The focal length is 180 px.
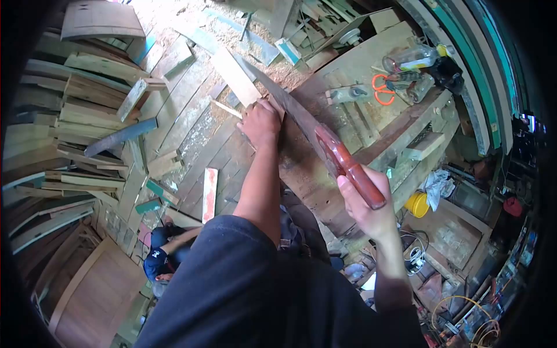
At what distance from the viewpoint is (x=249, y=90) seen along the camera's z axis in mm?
1124

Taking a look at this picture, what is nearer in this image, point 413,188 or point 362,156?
point 362,156

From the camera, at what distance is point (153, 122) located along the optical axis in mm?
1158

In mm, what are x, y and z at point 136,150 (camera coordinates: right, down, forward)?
(-1192, -239, 1172)

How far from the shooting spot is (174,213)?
1405 millimetres

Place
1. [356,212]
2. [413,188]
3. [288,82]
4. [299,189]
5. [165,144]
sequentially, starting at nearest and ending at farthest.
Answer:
[356,212] → [299,189] → [413,188] → [288,82] → [165,144]

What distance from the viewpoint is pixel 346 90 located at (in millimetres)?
407

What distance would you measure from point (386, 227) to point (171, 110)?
1486mm

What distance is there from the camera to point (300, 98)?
18.19 inches

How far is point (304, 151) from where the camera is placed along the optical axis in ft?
1.65

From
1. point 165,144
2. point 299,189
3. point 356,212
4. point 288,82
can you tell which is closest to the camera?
point 356,212

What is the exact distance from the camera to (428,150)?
1.440 ft

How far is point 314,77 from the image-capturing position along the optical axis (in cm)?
44.4

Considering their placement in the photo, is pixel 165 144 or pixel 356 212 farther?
pixel 165 144

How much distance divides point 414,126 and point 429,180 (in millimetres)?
1533

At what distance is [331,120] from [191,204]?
1352 mm

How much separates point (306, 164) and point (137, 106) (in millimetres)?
1411

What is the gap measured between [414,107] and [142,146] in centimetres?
180.1

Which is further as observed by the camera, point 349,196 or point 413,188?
point 413,188

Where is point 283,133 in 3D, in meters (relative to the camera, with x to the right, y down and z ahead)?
(0.021, -0.123, 0.485)

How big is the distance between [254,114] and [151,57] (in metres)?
1.35

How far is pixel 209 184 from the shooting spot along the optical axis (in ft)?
4.42

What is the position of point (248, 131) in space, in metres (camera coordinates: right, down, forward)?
(-0.072, -0.119, 0.440)
